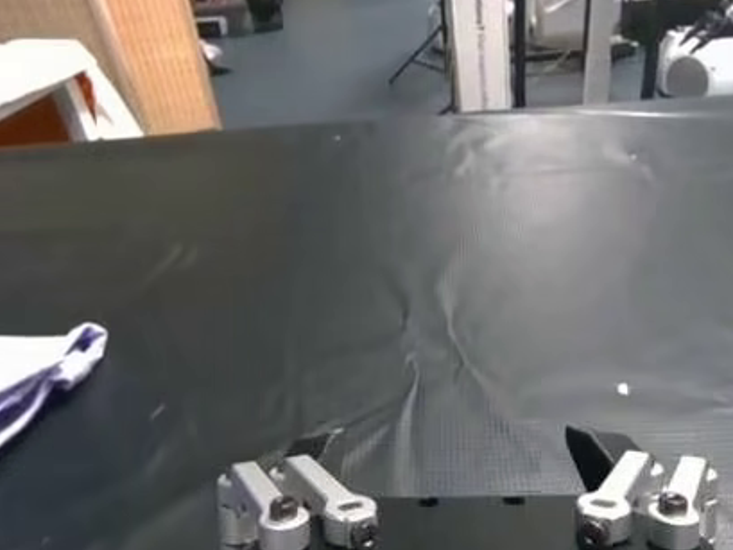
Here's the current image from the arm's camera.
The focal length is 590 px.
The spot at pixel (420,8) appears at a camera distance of 486 cm.
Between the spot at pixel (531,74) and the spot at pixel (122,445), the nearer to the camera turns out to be the spot at pixel (122,445).
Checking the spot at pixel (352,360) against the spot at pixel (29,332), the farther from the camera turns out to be the spot at pixel (29,332).
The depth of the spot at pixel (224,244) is 47 cm.
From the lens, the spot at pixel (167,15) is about 251 cm away.
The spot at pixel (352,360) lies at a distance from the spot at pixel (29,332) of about 22 cm.
